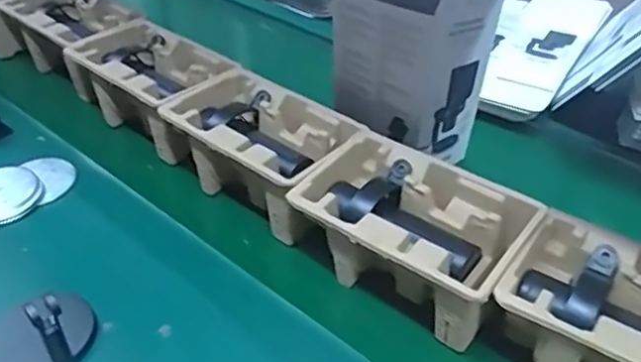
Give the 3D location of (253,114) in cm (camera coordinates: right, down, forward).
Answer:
(-8.9, -8.8, 79.7)

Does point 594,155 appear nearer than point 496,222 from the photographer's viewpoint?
No

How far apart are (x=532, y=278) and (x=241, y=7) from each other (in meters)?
1.17

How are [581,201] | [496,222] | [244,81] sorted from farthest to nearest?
[581,201] > [244,81] > [496,222]

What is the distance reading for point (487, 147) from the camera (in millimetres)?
920

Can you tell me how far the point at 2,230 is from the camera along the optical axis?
0.72m

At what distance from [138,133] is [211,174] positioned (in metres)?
0.20

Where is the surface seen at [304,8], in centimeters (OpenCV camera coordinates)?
(-3.8, -41.4, 144.5)

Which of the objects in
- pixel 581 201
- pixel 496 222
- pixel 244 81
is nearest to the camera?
pixel 496 222

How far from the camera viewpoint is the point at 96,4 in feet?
3.35

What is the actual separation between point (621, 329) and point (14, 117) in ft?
2.69

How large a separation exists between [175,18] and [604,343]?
1348mm

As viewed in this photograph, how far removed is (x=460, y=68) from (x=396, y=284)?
0.28m

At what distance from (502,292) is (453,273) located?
6.5 centimetres

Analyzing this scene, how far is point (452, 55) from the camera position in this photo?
2.343ft

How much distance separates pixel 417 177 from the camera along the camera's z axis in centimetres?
65.4

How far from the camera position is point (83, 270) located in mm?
664

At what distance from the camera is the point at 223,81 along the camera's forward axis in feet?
2.62

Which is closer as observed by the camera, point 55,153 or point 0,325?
point 0,325

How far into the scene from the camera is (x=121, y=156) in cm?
89.4

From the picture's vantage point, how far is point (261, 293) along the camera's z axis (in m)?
0.62

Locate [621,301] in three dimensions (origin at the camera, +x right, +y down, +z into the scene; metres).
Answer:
(0.278, 0.111, 0.550)

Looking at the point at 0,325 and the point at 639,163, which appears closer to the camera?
the point at 0,325
